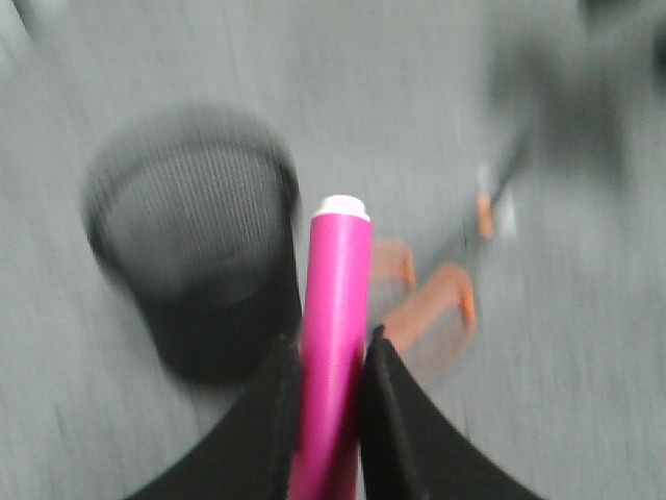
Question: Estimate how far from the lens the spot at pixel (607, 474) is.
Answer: 0.246 m

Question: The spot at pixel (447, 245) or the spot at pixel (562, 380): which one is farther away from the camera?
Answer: the spot at pixel (447, 245)

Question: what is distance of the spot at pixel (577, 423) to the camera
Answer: 0.261 m

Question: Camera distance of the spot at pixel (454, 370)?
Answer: 0.277 m

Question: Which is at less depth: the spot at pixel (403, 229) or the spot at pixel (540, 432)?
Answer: the spot at pixel (540, 432)

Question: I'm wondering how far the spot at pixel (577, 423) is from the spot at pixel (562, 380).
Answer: 0.022 m

